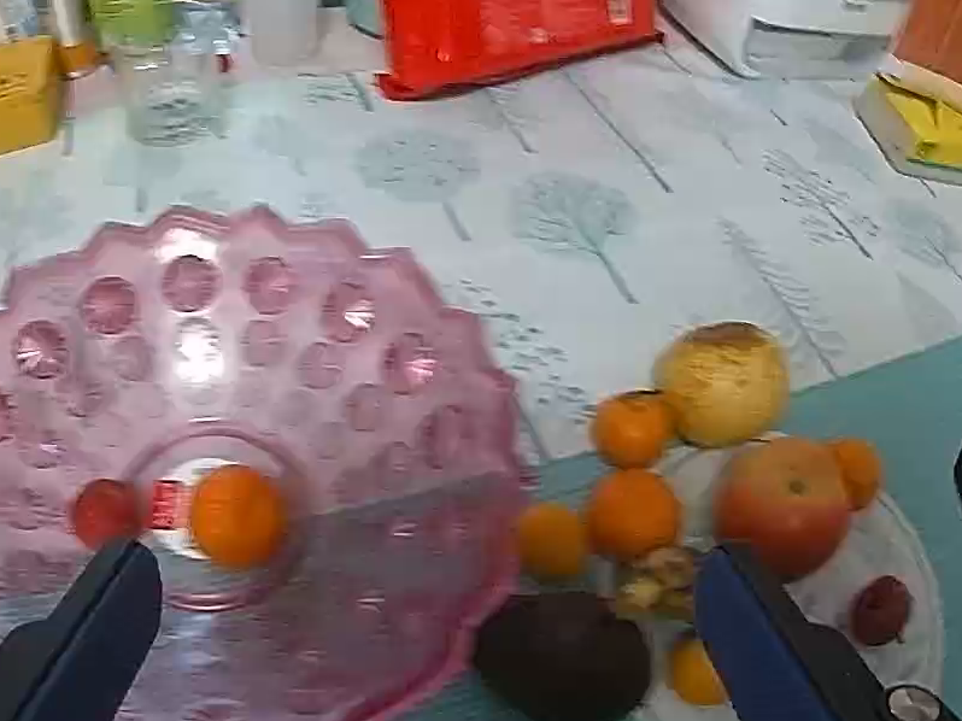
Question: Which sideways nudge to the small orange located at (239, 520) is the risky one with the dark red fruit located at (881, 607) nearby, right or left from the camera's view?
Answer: right

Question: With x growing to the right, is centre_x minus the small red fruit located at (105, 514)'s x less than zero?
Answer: no

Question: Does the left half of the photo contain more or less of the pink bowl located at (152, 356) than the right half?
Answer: more

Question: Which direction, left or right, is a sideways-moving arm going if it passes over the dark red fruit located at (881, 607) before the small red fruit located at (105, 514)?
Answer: left

